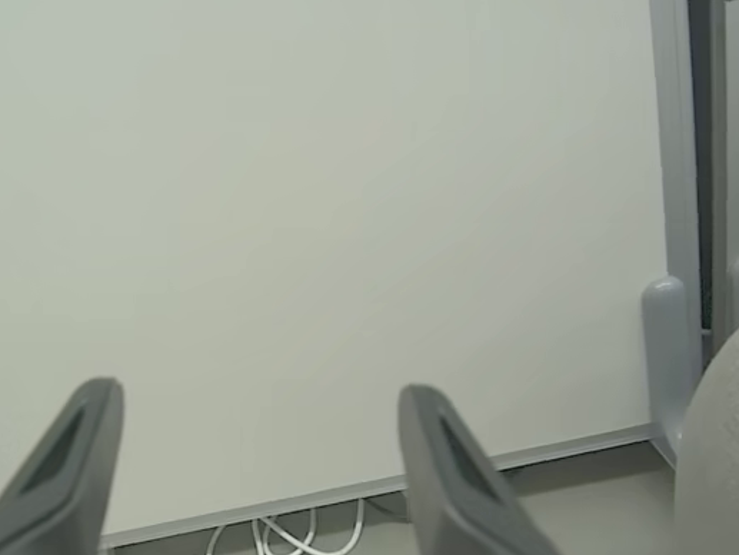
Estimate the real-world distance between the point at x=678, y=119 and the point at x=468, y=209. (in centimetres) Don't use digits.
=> Nineteen centimetres
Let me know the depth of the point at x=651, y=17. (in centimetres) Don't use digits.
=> Sixty-two centimetres
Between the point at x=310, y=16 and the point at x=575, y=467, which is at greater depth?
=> The point at x=575, y=467
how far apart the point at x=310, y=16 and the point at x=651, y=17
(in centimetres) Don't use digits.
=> Twenty-seven centimetres
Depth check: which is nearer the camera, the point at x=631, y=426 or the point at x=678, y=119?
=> The point at x=678, y=119
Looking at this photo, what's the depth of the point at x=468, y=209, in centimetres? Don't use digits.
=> Sixty-six centimetres
